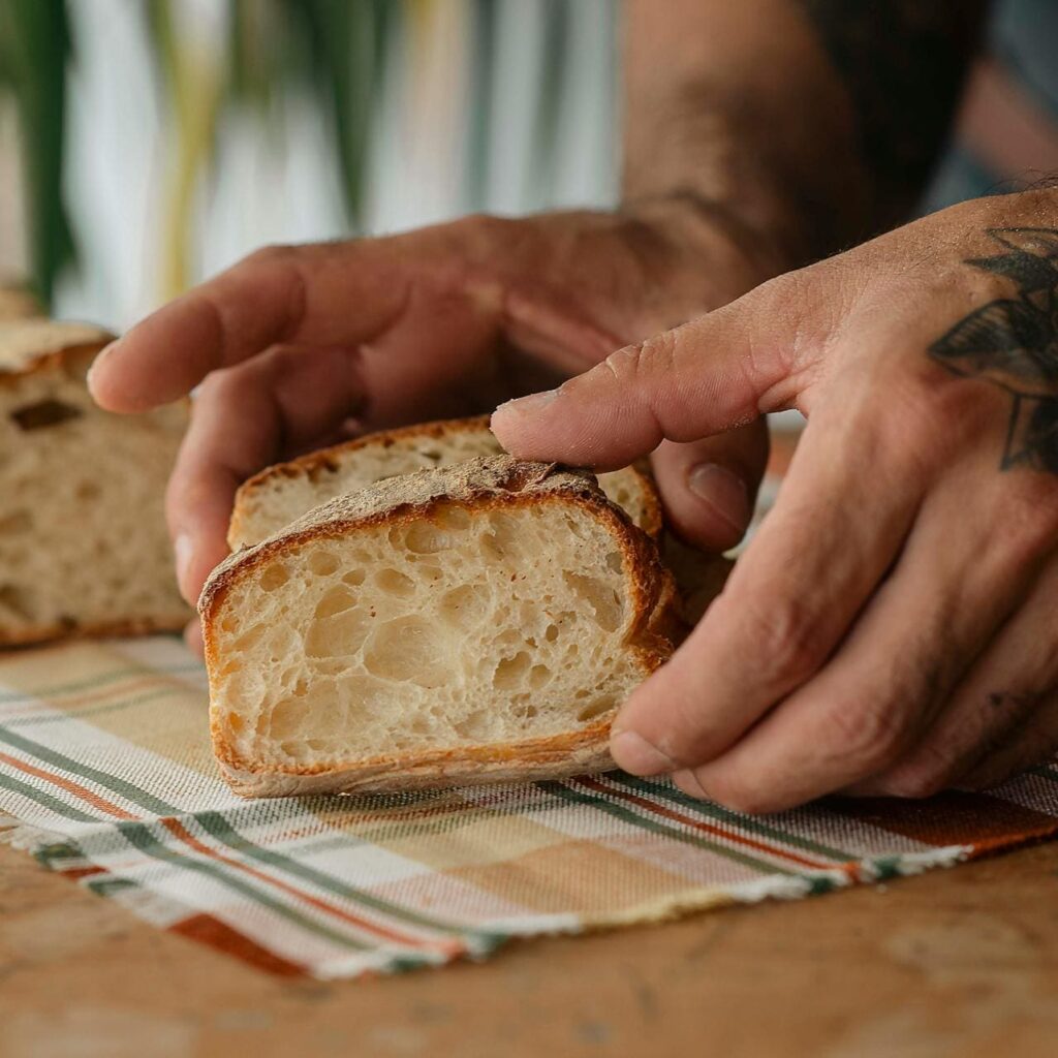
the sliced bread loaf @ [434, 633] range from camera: 17.6in.
